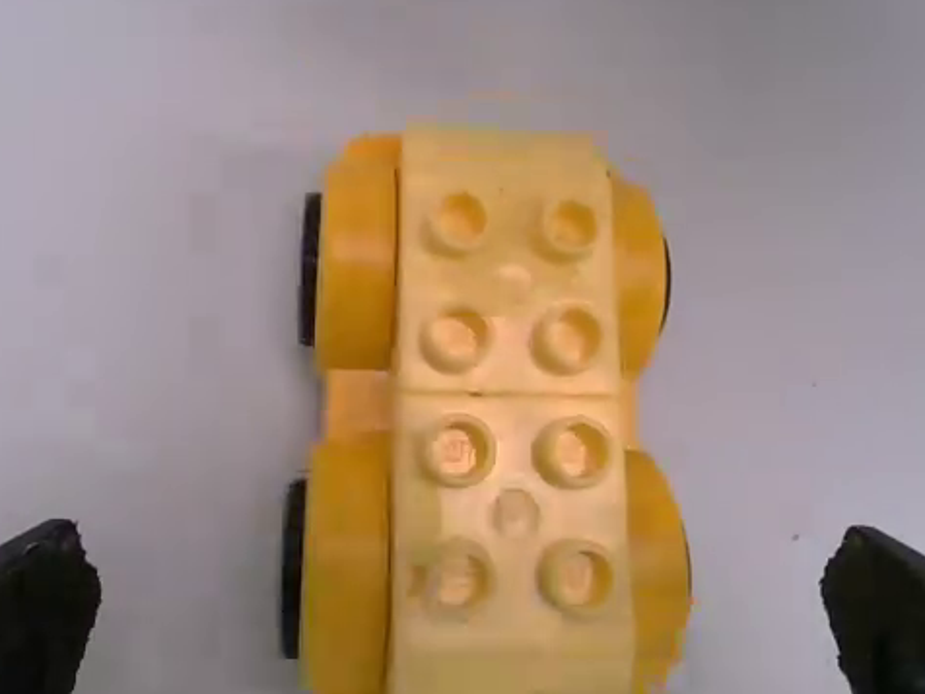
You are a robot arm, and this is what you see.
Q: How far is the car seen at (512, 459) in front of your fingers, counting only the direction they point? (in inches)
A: Roughly 0.4 in
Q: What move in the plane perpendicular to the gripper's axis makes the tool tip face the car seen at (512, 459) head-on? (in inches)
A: 0.3 in right and 0.3 in up
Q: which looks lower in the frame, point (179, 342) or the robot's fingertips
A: The robot's fingertips
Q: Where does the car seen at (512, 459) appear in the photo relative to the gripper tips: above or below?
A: Above
